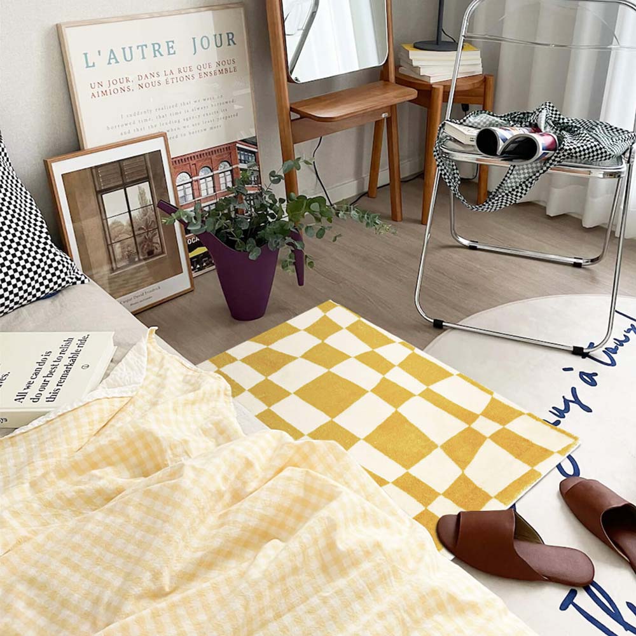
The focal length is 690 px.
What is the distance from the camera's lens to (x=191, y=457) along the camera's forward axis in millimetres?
1053

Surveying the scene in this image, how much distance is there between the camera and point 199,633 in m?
0.78

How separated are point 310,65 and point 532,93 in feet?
2.91

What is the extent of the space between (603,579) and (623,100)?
175cm

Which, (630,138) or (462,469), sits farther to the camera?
(630,138)

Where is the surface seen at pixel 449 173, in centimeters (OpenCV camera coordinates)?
(37, -41, 198)

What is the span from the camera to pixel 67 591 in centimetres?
84

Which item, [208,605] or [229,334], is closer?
[208,605]

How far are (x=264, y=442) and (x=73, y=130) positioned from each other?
1.42m

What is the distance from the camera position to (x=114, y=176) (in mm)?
2098

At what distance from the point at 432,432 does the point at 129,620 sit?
1.03 metres

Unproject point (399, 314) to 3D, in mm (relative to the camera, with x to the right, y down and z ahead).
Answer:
(257, -11, 2186)

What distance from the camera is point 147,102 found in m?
2.13

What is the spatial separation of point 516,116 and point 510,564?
139cm

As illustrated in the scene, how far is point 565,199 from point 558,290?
63 cm

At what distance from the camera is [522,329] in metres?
2.10

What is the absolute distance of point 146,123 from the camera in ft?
7.04

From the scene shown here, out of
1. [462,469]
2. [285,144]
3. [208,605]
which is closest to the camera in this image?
[208,605]

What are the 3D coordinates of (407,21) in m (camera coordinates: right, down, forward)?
(0.37, -1.21, 2.83)

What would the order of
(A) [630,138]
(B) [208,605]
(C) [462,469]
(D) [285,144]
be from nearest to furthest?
1. (B) [208,605]
2. (C) [462,469]
3. (A) [630,138]
4. (D) [285,144]

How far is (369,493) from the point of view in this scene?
3.33ft

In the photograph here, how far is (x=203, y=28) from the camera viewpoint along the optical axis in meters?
2.20
